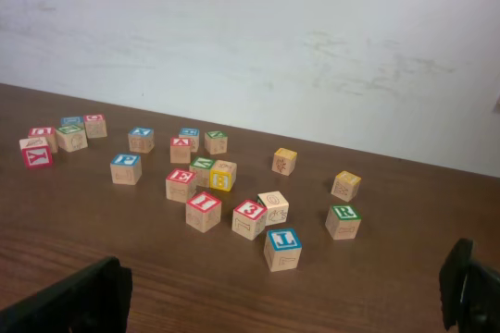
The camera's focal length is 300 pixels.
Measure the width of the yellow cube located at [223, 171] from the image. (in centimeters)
3.6 centimeters
